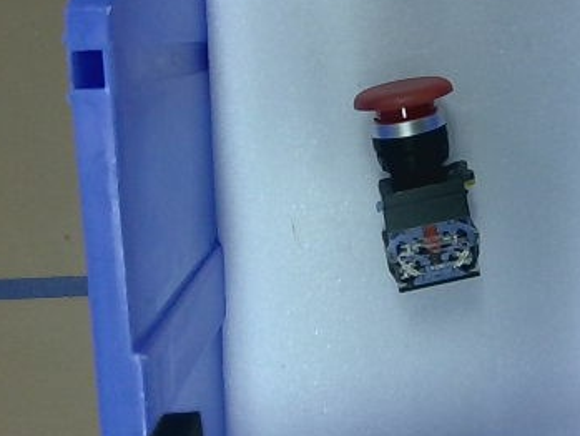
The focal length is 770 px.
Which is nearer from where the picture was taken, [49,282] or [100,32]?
[100,32]

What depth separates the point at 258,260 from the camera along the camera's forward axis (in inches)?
13.10

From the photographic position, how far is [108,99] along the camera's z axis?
0.215 meters

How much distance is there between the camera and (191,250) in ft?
0.967

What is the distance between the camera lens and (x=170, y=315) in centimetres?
26.2

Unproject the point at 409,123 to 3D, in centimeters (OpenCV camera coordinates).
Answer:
(4.4, -3.5, 28.1)

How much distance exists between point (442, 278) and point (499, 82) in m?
0.083

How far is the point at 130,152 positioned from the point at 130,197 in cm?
1.3

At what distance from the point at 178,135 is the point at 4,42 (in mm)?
123

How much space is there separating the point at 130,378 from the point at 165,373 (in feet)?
0.075

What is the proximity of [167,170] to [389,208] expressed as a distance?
8.4 cm

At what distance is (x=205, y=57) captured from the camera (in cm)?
31.3

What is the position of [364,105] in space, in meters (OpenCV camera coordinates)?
(0.027, -0.041, 0.282)

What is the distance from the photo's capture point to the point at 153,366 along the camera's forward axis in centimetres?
24.3

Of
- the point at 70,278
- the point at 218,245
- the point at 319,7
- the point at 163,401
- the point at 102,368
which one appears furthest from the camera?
the point at 70,278

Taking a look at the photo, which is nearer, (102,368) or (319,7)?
(102,368)

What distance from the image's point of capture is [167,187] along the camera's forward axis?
0.870ft

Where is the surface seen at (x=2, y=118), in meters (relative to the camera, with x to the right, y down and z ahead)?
(-0.128, -0.045, 0.360)

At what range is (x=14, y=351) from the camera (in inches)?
15.22

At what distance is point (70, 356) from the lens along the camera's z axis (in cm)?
38.5

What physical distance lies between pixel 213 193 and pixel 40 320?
11.6cm

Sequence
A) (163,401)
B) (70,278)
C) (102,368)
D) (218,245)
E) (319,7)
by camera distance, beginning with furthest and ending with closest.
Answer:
(70,278), (218,245), (319,7), (163,401), (102,368)

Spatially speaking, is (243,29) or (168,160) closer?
(168,160)
